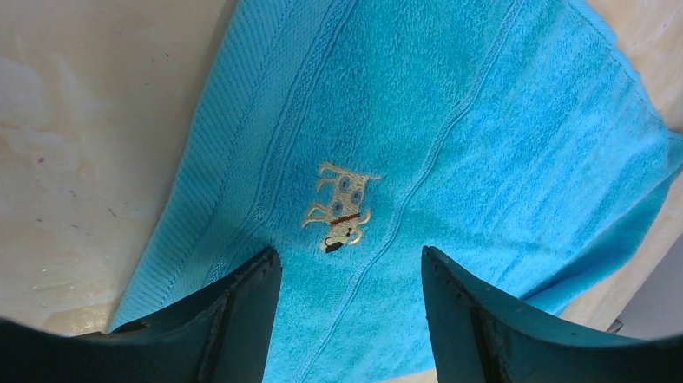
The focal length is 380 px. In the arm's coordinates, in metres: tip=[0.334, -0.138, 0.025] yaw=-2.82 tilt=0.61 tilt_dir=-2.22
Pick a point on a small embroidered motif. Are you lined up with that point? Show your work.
Small embroidered motif: pixel (340, 216)
Where the gripper would land if lowered vertically: (329, 236)
Gap right in the image ≈ 0.006 m
Gap up in the image ≈ 0.009 m
Image right, in the arm's axes = (cos(yaw), sin(yaw)) = (cos(-2.82), sin(-2.82)) = (-0.949, -0.316)
Image up, in the arm's axes = (-sin(yaw), cos(yaw)) = (0.316, -0.949)
Move = gap right · image right + gap up · image up = 0.006 · (-0.949, -0.316) + 0.009 · (0.316, -0.949) = (-0.003, -0.010) m
New position = tip + move = (0.334, -0.138) + (-0.003, -0.010) = (0.331, -0.148) m
Length of the move = √((-0.003)² + (-0.010)²) = 0.010 m
Lined up (within 0.02 m)? 0.010 < 0.02, so yes
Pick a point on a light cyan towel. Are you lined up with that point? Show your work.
Light cyan towel: pixel (470, 110)
Where the gripper would land if lowered vertically: (329, 236)
Gap right in the image ≈ 0.072 m
Gap up in the image ≈ 0.045 m
Image right, in the arm's axes = (cos(yaw), sin(yaw)) = (cos(-2.82), sin(-2.82)) = (-0.949, -0.316)
Image up, in the arm's axes = (-sin(yaw), cos(yaw)) = (0.316, -0.949)
Move = gap right · image right + gap up · image up = 0.072 · (-0.949, -0.316) + 0.045 · (0.316, -0.949) = (-0.054, -0.065) m
New position = tip + move = (0.334, -0.138) + (-0.054, -0.065) = (0.280, -0.203) m
Length of the move = √((-0.054)² + (-0.065)²) = 0.085 m
Lined up (within 0.02 m)? 0.085 ≥ 0.02, so no
